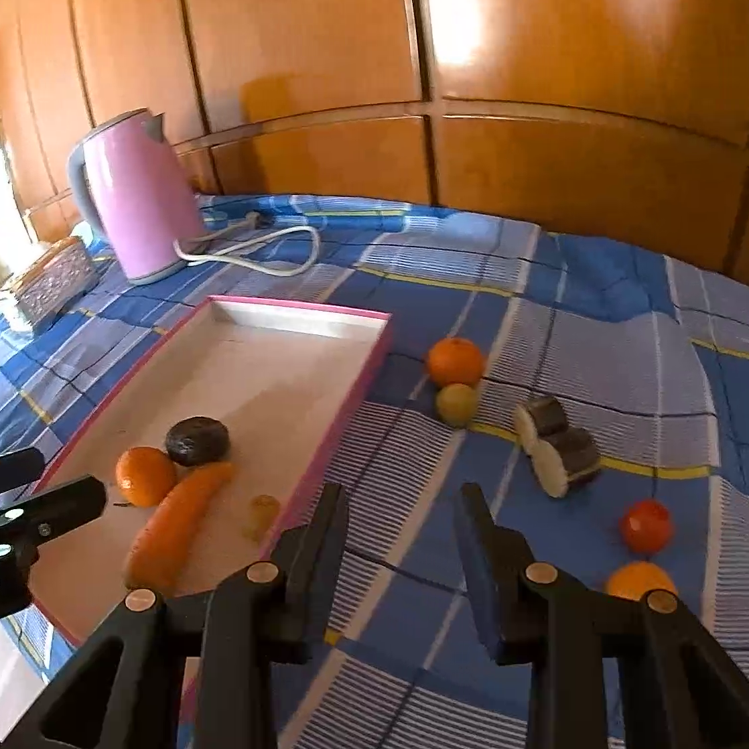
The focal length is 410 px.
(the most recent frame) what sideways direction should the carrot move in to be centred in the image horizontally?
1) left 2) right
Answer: 2) right
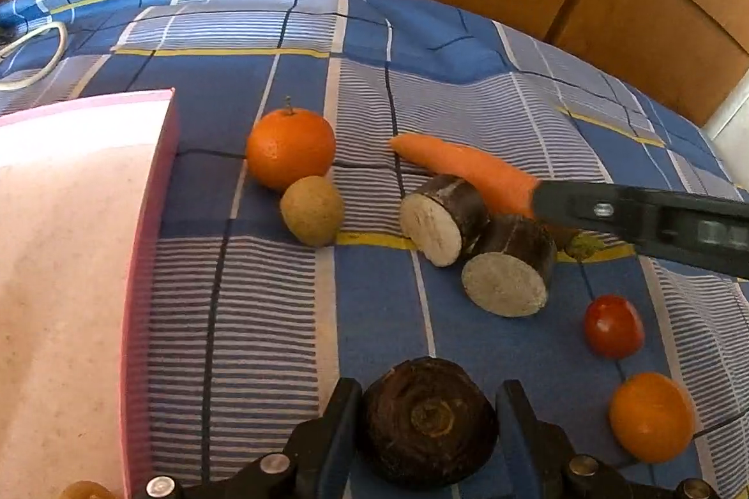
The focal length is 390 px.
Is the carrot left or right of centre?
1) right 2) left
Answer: 1) right
